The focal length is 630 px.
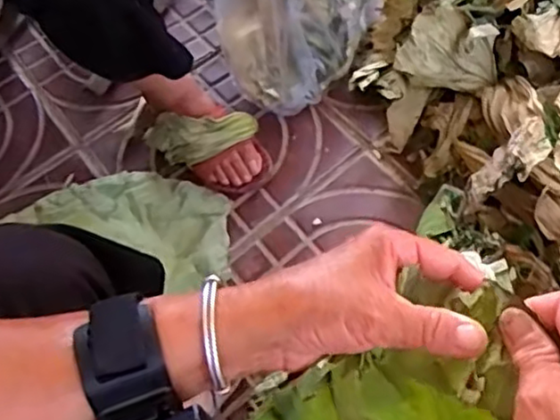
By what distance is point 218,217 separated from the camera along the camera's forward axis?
0.868m

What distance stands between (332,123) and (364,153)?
71 millimetres

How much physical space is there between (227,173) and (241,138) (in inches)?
2.00

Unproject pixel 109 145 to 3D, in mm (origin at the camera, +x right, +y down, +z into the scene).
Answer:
(-250, -100, 974)

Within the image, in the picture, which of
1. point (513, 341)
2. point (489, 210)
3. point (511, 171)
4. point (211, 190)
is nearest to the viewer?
point (513, 341)

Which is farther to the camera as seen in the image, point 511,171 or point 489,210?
point 489,210

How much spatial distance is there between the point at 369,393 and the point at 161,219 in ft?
1.884

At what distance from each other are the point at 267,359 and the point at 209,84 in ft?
2.357

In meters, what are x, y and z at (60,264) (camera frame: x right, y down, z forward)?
(-0.122, 0.028, 0.384)

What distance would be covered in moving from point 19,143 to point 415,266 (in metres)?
0.845

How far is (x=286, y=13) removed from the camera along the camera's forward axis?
2.606ft

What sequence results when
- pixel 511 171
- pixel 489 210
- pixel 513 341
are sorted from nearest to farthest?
pixel 513 341 < pixel 511 171 < pixel 489 210

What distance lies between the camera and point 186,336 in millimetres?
323

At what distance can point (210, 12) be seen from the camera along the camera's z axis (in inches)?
41.20

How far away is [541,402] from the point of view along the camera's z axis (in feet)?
0.886

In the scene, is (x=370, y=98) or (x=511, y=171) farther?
(x=370, y=98)

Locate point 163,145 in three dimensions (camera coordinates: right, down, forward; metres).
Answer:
(-0.158, -0.093, 0.901)

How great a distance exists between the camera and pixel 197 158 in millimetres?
878

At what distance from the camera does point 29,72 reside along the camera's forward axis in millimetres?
1047

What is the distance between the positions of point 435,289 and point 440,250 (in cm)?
2.1

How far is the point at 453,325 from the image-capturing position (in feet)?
1.028

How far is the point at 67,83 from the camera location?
40.47 inches
